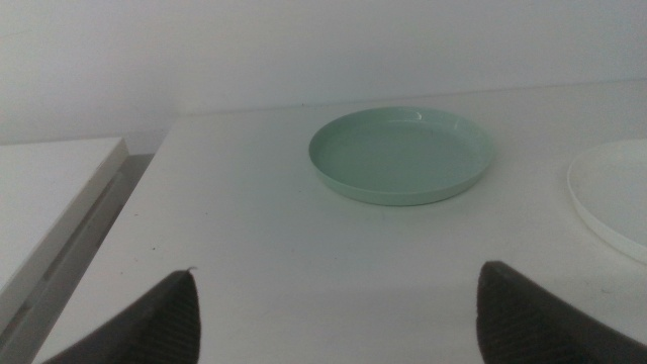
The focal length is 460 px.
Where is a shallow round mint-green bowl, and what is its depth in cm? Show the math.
Location: (401, 155)
Edges: (309, 156), (493, 156)
Size in the image = 493 - 309 = 184 px
Actual size ≈ 18.1 cm
Distance = focal length · actual size / size in the image = 460 · 18.1 / 184 = 45.2 cm
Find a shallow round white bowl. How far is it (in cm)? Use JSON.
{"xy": [617, 197], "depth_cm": 38.5}
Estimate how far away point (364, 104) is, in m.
0.614
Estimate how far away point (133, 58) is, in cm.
58.6
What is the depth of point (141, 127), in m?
0.640
